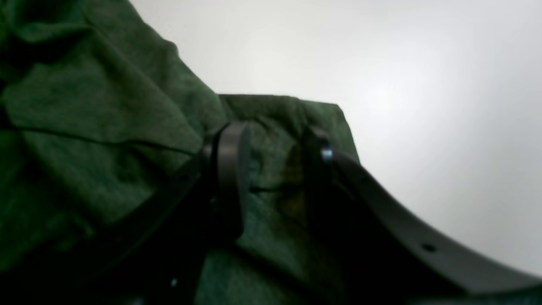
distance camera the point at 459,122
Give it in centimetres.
The depth is 15.1 centimetres.
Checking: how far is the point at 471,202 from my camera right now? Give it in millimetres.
I'd say 136 millimetres.
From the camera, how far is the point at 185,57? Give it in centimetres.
Around 15.8 centimetres.
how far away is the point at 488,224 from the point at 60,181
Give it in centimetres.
21.7 centimetres
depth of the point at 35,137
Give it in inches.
I'd estimate 4.6 inches.
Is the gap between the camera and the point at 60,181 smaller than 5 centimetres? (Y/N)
N
